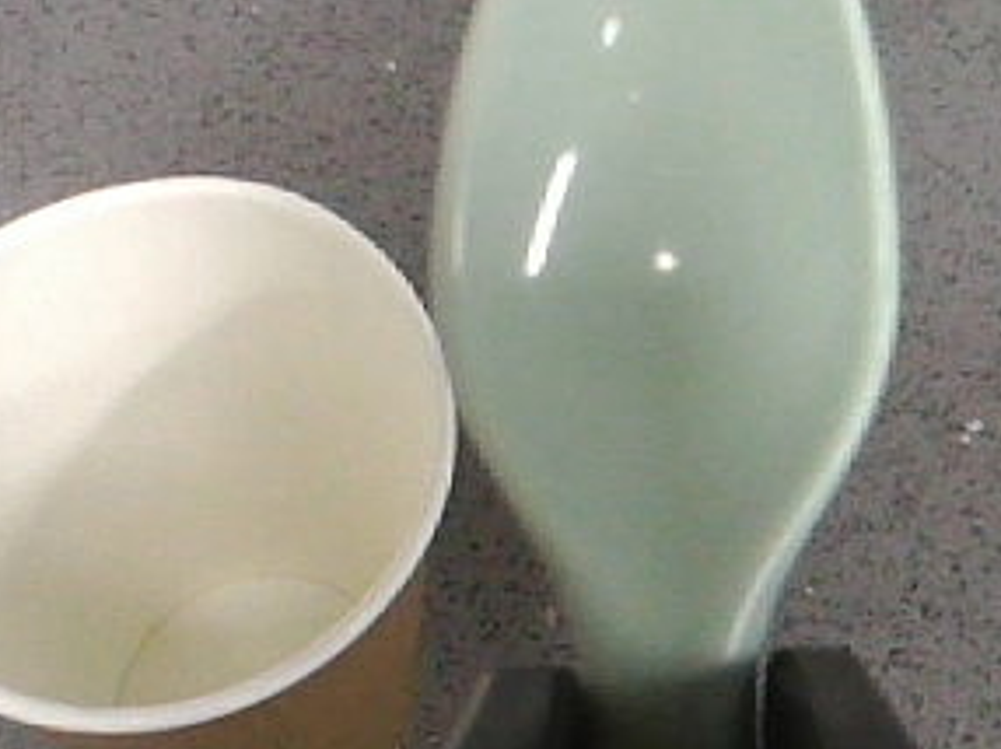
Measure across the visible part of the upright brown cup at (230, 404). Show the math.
Physical size ≈ 8.6 cm
Edge pixels: (25, 723), (346, 226)
Apparent size = √((346 − 25)² + (723 − 226)²) = 592 px
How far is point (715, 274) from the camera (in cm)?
12.5
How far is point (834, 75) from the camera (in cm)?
12.2
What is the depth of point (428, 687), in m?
0.362
